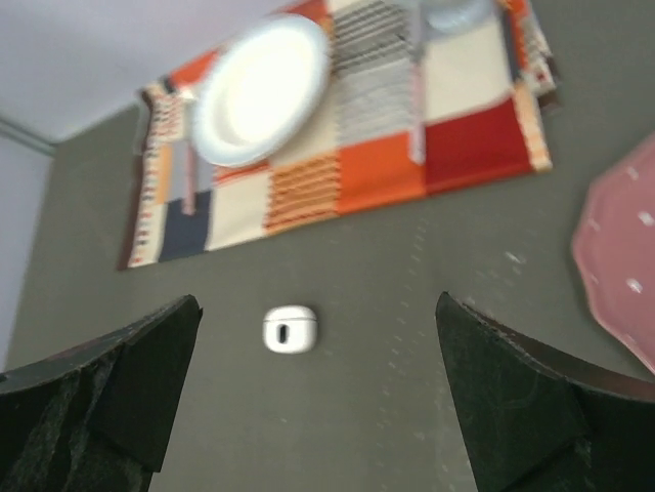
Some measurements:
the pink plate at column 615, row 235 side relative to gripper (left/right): Right
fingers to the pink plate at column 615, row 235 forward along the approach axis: 11.3 centimeters
